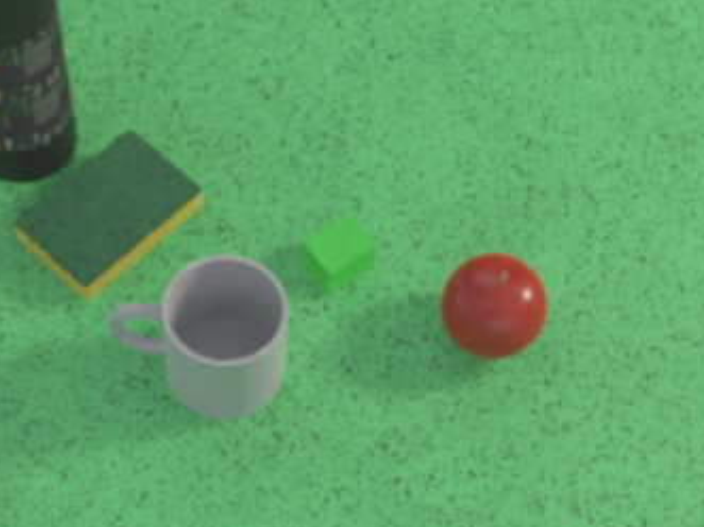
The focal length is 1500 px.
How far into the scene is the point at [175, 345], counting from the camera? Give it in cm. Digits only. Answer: 91.7
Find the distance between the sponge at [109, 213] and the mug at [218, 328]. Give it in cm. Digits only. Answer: 10.9
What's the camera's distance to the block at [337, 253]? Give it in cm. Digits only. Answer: 101.5
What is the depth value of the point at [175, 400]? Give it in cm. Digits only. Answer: 98.3
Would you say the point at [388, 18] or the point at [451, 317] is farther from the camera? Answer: point at [388, 18]
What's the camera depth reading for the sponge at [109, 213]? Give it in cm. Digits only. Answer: 102.3
